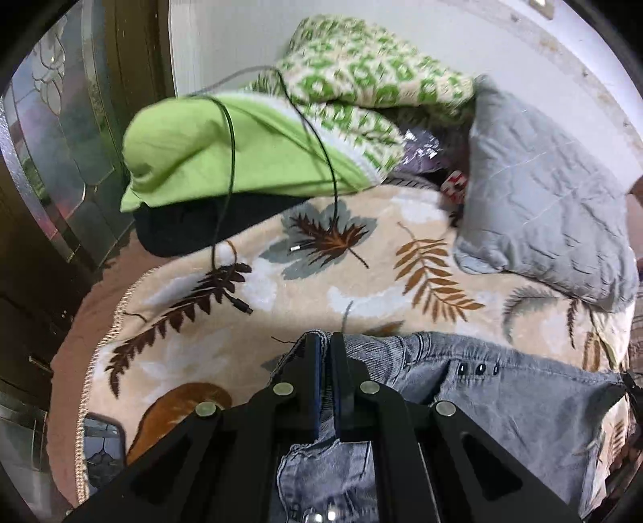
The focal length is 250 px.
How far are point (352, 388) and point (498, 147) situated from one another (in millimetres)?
447

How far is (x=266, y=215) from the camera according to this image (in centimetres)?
29.7

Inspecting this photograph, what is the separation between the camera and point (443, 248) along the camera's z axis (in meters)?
0.361

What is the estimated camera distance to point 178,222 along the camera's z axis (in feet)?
0.897

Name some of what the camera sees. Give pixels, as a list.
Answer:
- grey quilted pillow (551,193)

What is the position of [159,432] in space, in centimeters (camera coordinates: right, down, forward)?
(-15.9, 15.3, 16.9)

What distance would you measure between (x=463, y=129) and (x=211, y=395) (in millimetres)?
620

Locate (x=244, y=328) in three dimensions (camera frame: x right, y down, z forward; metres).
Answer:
(-0.084, 0.056, 0.259)

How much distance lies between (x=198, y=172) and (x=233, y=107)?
9.1 centimetres

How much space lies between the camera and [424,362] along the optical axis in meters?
0.174

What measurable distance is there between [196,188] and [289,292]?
0.176 metres

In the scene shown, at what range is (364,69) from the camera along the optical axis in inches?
9.90

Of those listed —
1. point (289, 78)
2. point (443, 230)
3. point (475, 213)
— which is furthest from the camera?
point (443, 230)

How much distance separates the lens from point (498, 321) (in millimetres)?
302

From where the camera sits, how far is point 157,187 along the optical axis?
26.5cm

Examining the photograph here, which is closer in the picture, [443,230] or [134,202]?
[134,202]

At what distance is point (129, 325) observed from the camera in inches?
8.55

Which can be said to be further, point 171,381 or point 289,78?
point 289,78
